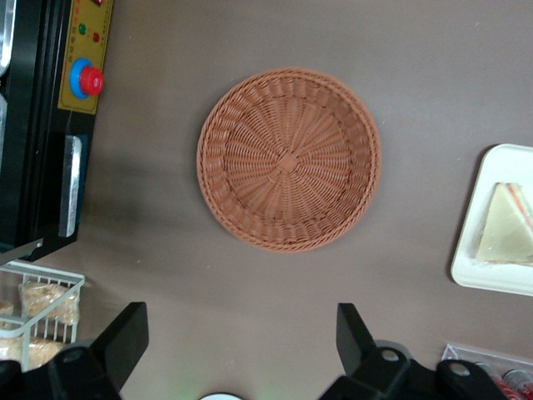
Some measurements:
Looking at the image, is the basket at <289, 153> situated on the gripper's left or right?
Right.
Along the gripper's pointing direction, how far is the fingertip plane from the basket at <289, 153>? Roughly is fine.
Approximately 40 centimeters.
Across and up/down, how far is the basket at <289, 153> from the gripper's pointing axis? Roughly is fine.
5 centimeters to the right; 7 centimeters up.
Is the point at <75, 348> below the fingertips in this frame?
Yes.
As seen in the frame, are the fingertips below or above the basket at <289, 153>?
Below.
